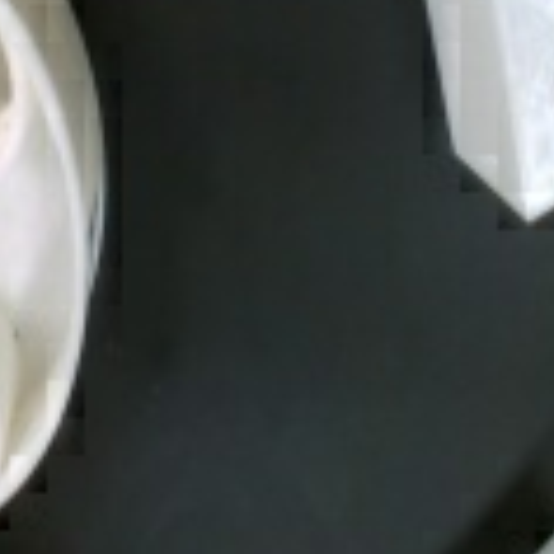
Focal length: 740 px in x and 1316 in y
In the depth comparison of the spot at <25, 2> and the spot at <129, 537>, the closer one is the spot at <25, 2>.
The estimated depth of the spot at <100, 490> from the camera is 24 cm.
A straight line from the spot at <518, 115> to the spot at <100, 490> would be 14 cm long.
Between the spot at <471, 204> and the spot at <518, 115>, the more distant from the lens is the spot at <471, 204>.
